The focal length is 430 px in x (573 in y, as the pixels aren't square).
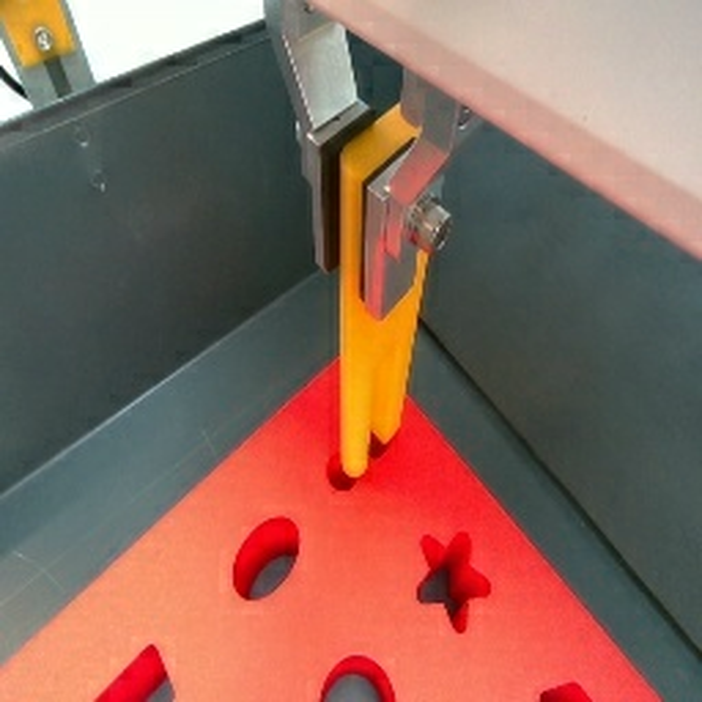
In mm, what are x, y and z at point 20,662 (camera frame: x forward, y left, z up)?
(193, 147, -106)

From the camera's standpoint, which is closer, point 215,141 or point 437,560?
point 437,560

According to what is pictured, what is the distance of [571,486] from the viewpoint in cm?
28.3

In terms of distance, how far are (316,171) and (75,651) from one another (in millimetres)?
197

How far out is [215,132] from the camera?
0.921 ft

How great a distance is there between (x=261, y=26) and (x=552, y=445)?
28.5 cm

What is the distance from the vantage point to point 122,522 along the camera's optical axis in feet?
0.893

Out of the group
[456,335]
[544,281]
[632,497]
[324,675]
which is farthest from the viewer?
[456,335]

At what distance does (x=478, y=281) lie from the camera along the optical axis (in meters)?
0.323

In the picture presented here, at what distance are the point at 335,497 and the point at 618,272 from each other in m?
0.206

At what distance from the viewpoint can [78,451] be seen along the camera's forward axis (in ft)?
0.964

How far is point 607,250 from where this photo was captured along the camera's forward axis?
0.892 ft

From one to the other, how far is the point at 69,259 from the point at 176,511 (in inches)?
5.25

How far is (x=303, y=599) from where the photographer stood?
0.209 meters

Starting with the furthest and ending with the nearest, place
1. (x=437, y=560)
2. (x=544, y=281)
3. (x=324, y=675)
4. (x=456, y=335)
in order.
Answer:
(x=456, y=335) > (x=544, y=281) > (x=437, y=560) > (x=324, y=675)

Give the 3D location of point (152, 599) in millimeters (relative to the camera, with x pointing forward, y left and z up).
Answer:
(207, 93, -91)

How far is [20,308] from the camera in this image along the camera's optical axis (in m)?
0.249

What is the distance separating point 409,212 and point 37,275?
23.6 cm

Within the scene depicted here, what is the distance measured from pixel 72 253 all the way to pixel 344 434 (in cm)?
18.4

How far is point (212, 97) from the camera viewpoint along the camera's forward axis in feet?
0.890

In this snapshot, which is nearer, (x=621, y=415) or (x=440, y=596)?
(x=440, y=596)

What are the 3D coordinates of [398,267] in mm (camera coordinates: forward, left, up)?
(141, -18, 21)

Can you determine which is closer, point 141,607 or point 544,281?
point 141,607
